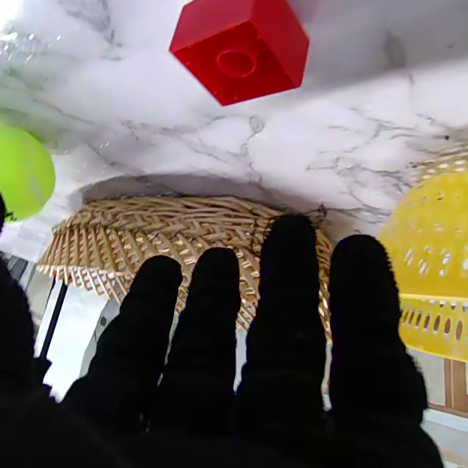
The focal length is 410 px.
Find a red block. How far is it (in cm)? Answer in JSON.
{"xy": [241, 41], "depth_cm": 12.5}
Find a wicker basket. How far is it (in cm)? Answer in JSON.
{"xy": [130, 229], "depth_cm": 29.1}
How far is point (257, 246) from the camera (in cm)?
25.9
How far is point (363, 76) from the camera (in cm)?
15.1
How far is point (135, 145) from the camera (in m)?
0.26
